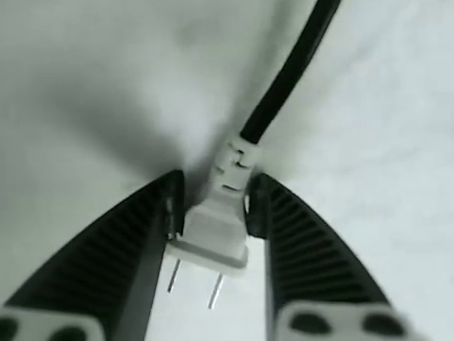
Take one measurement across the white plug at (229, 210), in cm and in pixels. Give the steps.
True size ≈ 3.5 cm
Endpoints: (202, 265), (256, 157)
Size in pixels = sqrt((256 - 202)^2 + (265 - 157)^2) = 121 px
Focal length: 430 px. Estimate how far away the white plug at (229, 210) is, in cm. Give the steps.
Depth = focal length * true size / size in pixels = 430 * 3.5 / 121 = 12.4 cm
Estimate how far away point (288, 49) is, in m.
0.112
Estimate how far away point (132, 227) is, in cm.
10.5
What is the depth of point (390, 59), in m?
0.110
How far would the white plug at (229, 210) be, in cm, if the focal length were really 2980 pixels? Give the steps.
Depth = focal length * true size / size in pixels = 2980 * 3.5 / 121 = 86.2 cm
